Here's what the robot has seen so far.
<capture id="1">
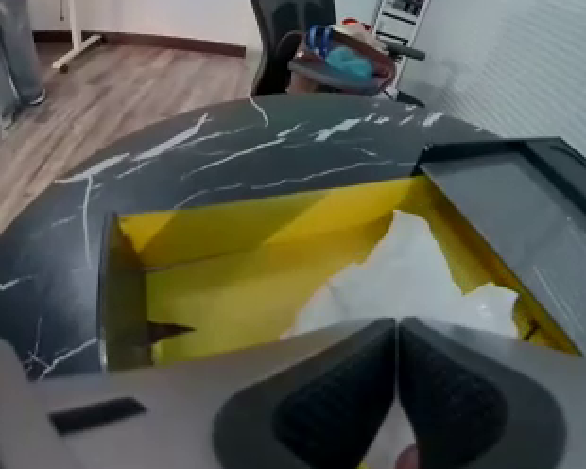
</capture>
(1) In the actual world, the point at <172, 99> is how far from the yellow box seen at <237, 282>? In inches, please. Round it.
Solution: The yellow box seen at <237, 282> lies at a distance from the point at <172, 99> of about 66 inches.
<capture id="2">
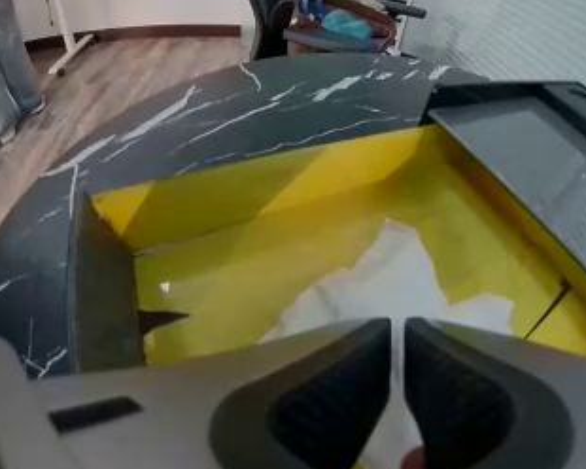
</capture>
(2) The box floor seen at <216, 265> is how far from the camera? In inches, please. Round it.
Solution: Measured from the camera, the box floor seen at <216, 265> is 6 inches away.
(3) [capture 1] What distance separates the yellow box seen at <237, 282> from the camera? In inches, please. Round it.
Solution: Along the camera's viewing axis, the yellow box seen at <237, 282> is 7 inches out.
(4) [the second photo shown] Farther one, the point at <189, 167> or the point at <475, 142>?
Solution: Between the point at <475, 142> and the point at <189, 167>, the one that lies farther from the camera is the point at <189, 167>.
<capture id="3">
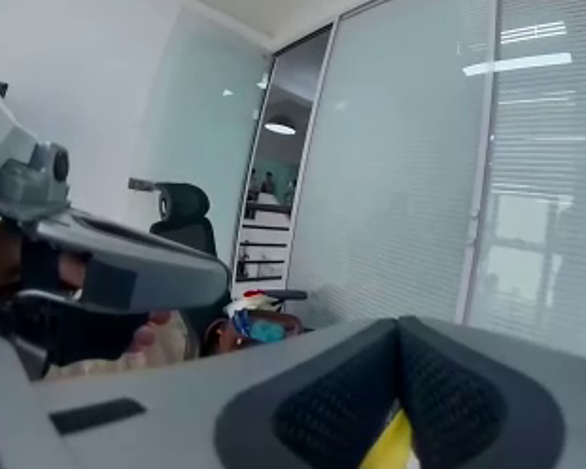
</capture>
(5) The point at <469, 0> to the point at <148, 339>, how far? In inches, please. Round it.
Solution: A straight line from the point at <469, 0> to the point at <148, 339> would be 57 inches long.
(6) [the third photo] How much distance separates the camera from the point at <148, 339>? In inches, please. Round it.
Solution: Along the camera's viewing axis, the point at <148, 339> is 7 inches out.
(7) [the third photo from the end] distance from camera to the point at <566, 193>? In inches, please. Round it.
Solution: The z-distance from the camera to the point at <566, 193> is 7 inches.
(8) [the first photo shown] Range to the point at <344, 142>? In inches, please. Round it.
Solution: From the lens, the point at <344, 142> is about 12 inches away.
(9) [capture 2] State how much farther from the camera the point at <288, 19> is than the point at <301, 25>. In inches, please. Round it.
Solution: Compared with the point at <301, 25>, the point at <288, 19> is farther from the lens by 4 inches.
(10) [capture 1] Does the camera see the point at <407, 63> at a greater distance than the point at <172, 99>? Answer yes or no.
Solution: No
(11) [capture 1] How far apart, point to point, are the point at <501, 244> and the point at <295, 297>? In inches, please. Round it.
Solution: A string stretched from the point at <501, 244> to the point at <295, 297> would measure 5 inches.
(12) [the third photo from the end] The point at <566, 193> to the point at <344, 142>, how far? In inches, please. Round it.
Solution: A string stretched from the point at <566, 193> to the point at <344, 142> would measure 9 inches.
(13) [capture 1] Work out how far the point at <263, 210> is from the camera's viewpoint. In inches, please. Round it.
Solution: In camera coordinates, the point at <263, 210> has a depth of 7 inches.
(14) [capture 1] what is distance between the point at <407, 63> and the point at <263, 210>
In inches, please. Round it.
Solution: The real-world distance between the point at <407, 63> and the point at <263, 210> is approximately 52 inches.
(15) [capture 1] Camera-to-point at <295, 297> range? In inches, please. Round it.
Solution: From where the picture was taken, the point at <295, 297> is about 7 inches away.
